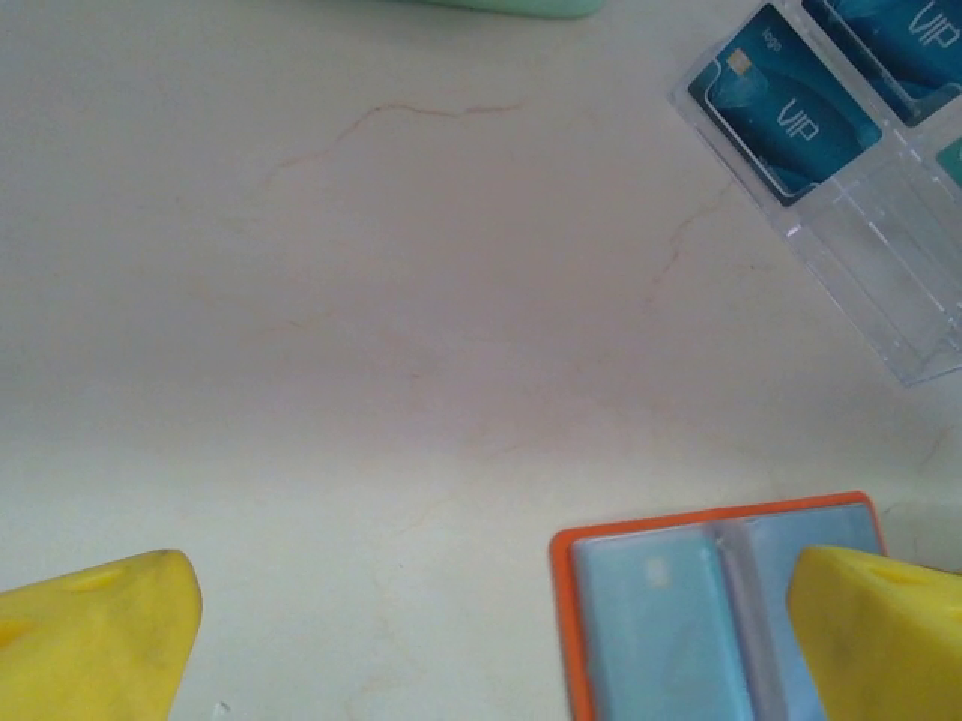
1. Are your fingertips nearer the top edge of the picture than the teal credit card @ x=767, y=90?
no
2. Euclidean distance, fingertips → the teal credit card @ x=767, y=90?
around 29.9 cm
